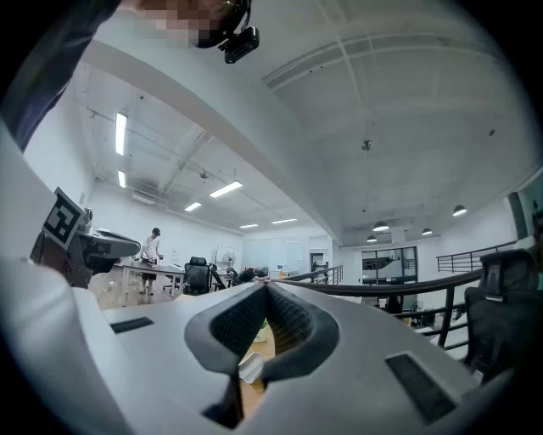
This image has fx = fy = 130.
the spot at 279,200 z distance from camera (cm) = 519.6
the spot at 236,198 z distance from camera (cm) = 511.7
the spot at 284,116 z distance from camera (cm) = 173.8
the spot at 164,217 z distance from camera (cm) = 453.3
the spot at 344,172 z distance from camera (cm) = 318.5
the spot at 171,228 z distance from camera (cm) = 471.6
